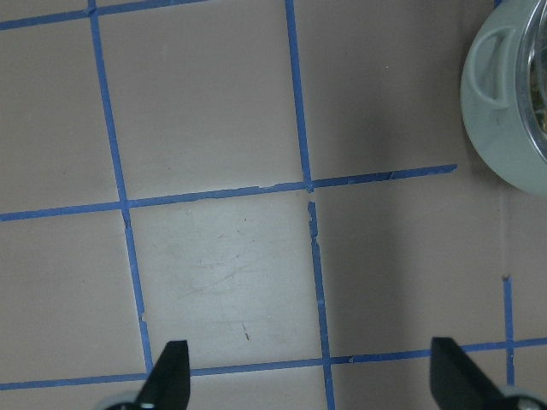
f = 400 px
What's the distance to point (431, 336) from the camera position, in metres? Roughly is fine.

0.52m

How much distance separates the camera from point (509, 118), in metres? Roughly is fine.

0.37m

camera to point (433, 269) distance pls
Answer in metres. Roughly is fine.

0.50m

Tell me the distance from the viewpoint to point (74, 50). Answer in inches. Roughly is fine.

19in

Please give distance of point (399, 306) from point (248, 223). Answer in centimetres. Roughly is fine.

22cm

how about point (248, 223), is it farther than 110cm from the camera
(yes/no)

no

